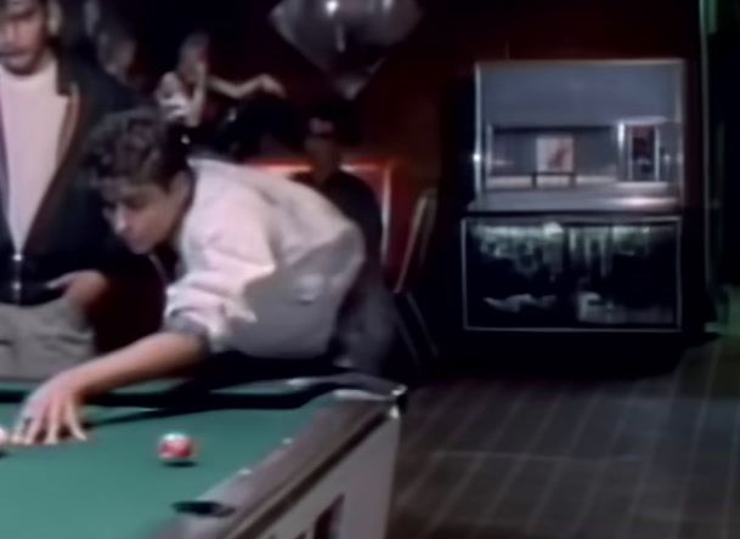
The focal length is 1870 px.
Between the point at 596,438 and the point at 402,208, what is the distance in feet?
6.04

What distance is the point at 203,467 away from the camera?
10.4ft

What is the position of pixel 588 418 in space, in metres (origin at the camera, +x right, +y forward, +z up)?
(0.88, 7.76, -0.61)

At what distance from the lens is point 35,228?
5.32m

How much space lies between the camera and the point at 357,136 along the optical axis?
8901 millimetres

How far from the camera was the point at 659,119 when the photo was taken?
859cm

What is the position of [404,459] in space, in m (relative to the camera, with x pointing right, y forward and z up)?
(0.12, 6.95, -0.70)

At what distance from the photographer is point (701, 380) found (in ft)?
28.0

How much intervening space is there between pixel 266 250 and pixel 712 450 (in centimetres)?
297

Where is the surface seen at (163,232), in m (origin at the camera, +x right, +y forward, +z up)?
(-0.53, 4.80, 0.10)

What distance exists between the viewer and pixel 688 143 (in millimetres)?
8624

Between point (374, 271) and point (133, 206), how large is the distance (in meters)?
2.97

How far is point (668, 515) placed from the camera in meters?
6.08

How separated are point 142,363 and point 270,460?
2.84 feet

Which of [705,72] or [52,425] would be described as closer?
[52,425]

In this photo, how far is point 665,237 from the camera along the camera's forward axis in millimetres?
8502

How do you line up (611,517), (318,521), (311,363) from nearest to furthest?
1. (318,521)
2. (311,363)
3. (611,517)

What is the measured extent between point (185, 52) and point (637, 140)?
6.91ft

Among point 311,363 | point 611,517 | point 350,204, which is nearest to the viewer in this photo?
point 311,363

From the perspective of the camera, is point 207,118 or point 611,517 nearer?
point 611,517

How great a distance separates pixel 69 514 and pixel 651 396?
5.58 metres

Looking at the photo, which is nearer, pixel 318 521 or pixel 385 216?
pixel 318 521

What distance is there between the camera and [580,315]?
8661 millimetres
